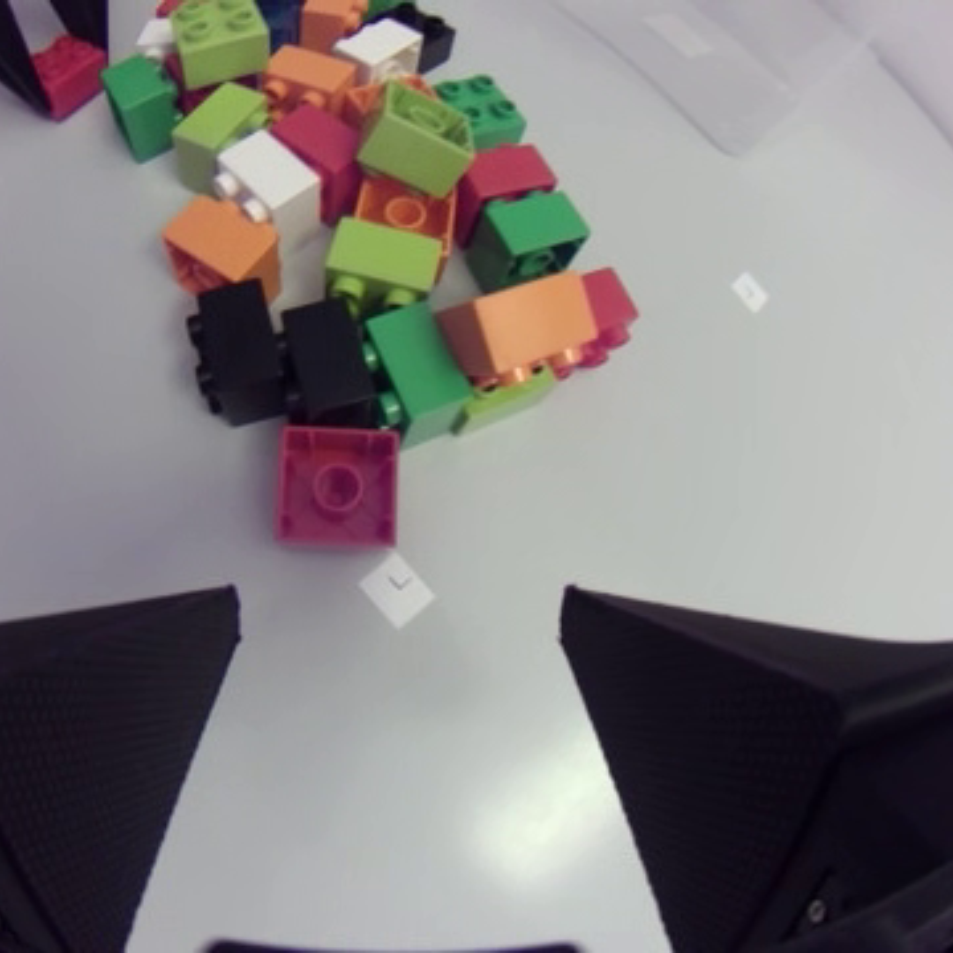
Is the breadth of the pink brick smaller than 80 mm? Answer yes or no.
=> Yes.
